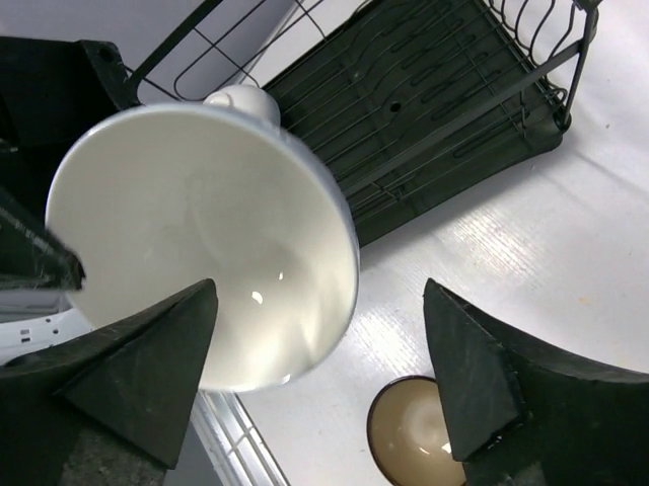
The depth of point (345, 278) is 5.6 in.
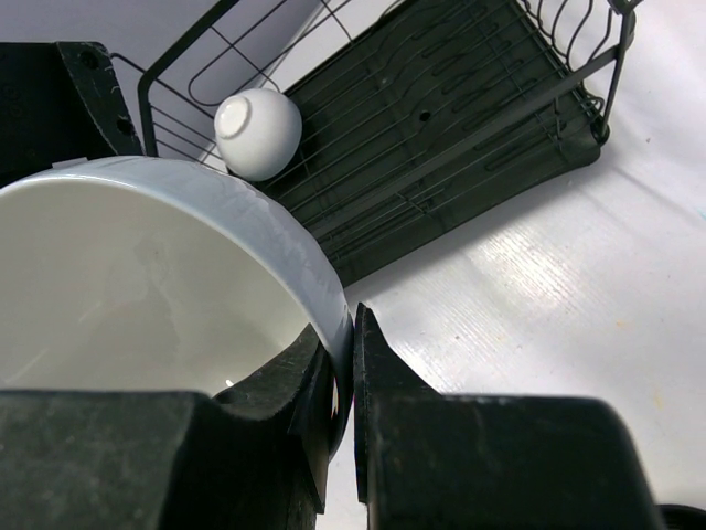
The depth of point (493, 230) is 18.6 in.
